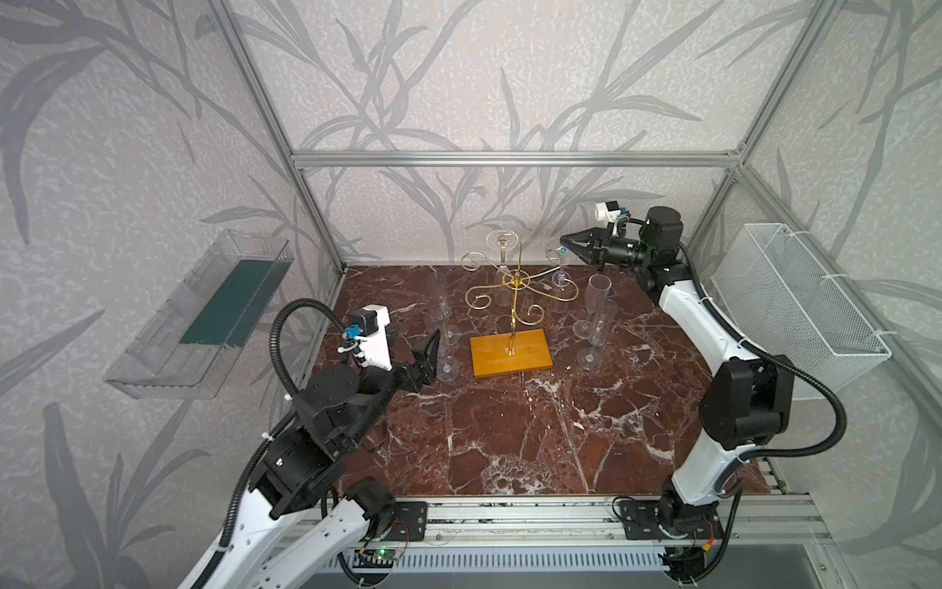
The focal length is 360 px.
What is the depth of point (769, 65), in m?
0.816
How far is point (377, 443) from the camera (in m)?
0.859
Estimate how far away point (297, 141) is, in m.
0.936
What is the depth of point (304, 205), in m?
1.054
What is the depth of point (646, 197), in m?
1.088
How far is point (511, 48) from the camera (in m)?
0.794
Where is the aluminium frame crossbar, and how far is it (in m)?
(705, 158), 0.960 m
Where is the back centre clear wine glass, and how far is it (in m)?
(502, 240), 0.812 m
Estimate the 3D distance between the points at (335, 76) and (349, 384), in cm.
75.7
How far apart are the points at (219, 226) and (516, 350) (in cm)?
73.9
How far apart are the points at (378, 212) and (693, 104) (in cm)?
90.4
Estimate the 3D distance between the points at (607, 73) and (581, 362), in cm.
71.5
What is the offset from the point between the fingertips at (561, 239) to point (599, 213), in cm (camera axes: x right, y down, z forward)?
8.0, -5.4, -0.8
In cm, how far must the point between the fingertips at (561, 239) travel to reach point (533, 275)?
9.8
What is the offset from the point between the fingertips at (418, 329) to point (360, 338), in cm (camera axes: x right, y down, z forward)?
-5.2, 0.2, -12.5
